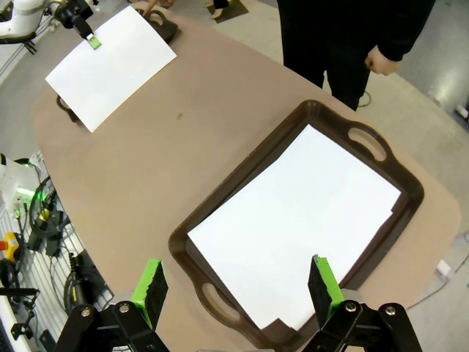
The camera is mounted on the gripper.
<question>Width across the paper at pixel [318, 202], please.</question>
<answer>235 mm</answer>
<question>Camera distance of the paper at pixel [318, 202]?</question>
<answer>449 mm</answer>
